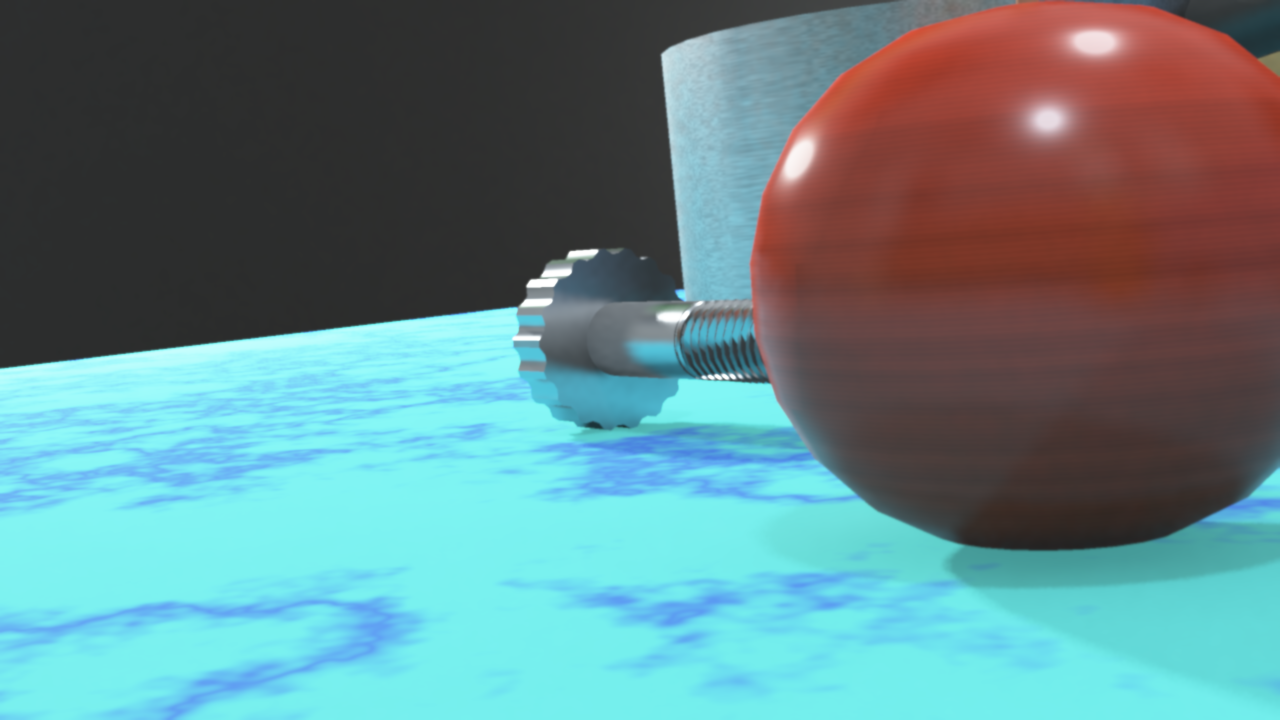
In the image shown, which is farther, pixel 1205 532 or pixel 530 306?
pixel 530 306

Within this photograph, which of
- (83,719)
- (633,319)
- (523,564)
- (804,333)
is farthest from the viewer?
(633,319)

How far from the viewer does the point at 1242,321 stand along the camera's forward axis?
153 mm

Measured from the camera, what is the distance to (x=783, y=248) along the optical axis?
6.78 inches

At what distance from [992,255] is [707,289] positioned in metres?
0.30

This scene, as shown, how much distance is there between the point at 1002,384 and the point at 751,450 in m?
0.13

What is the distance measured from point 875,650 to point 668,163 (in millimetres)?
3073

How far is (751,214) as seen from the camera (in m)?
0.43

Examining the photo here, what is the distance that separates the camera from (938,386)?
0.16m

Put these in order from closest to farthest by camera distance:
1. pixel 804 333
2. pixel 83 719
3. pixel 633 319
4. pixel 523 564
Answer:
pixel 83 719 < pixel 804 333 < pixel 523 564 < pixel 633 319

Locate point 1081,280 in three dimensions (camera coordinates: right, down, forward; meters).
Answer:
(0.042, -0.008, 0.151)

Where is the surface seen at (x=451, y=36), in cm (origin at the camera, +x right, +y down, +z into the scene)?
(-39.4, -67.7, 331.5)

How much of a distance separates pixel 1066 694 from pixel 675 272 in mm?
3085

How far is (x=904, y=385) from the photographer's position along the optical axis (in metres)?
0.16

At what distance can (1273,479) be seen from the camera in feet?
0.72

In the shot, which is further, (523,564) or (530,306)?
(530,306)

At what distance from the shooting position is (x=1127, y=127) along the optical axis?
154 mm

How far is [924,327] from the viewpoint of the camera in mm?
157

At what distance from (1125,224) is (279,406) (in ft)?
1.11

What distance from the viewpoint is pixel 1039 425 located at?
6.13 inches

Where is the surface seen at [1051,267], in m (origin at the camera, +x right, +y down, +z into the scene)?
(0.039, -0.009, 0.152)

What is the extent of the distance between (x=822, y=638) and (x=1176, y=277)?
48mm

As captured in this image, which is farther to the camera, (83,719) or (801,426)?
(801,426)
